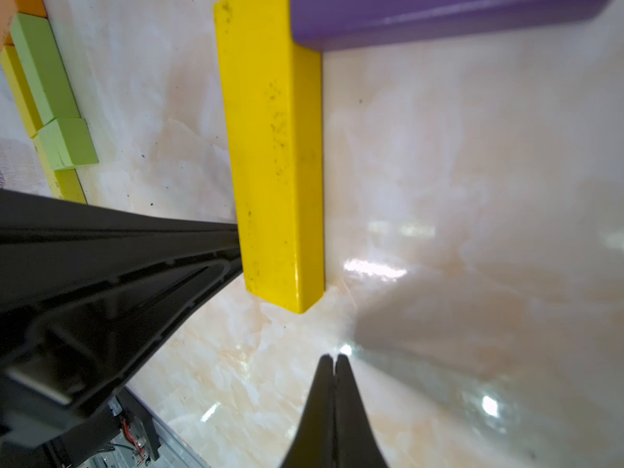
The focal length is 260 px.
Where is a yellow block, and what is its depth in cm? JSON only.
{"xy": [270, 70], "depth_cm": 7.1}
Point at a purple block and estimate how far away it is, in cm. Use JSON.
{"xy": [332, 25], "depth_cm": 6.0}
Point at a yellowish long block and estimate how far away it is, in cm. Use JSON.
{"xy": [64, 184], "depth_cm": 22.0}
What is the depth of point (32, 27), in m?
0.17
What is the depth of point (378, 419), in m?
0.10
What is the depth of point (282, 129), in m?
0.07
